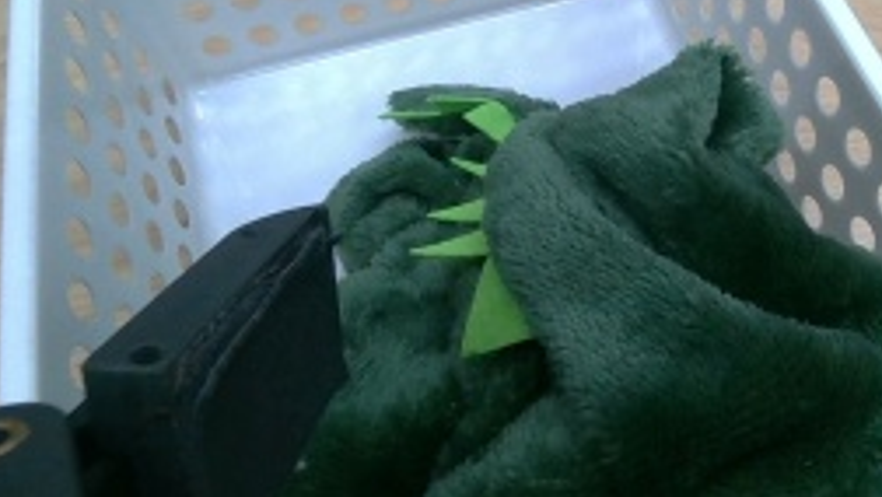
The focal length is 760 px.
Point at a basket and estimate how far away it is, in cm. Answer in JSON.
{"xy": [211, 57], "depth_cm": 23.2}
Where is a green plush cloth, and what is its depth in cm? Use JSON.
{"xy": [698, 460], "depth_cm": 10.7}
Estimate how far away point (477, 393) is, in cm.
12.4
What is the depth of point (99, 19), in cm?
19.0
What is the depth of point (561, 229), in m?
0.117
